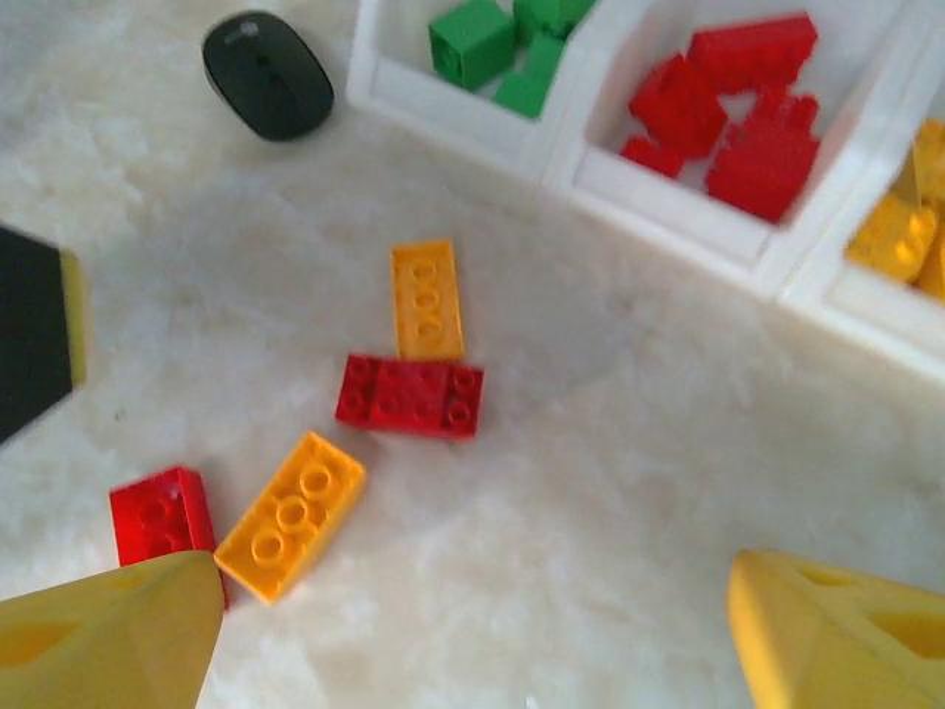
If this photo were mirrored side-to-side, on which side of centre would the black mouse be: left or right? -> right
If a wipe transition reveals the image starting from the right edge, is the gripper revealed after or before the black mouse? -> before
If the small red brick @ column 164, row 519 and the orange brick @ column 428, row 300 were packed in a box in reverse order from how the photo shows them, which side would the orange brick @ column 428, row 300 be on, left or right? -> left
Would a gripper starting at the right edge of the image have less or more risk of hitting the small red brick @ column 164, row 519 than one at the left edge? -> less
